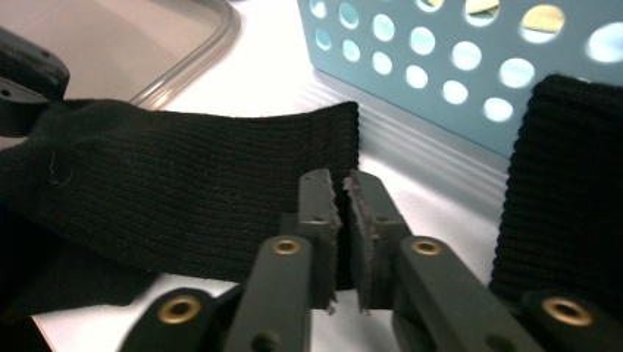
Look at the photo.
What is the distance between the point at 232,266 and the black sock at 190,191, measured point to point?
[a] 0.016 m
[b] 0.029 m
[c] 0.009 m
b
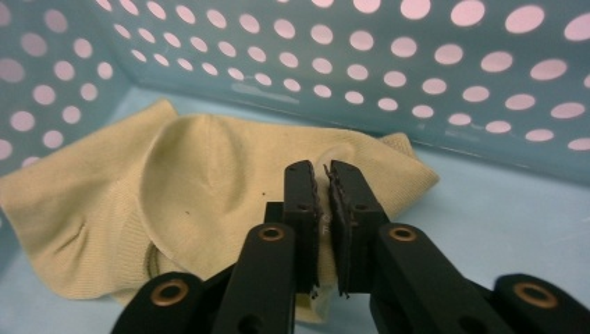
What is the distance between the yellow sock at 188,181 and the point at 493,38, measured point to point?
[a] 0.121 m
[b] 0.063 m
a
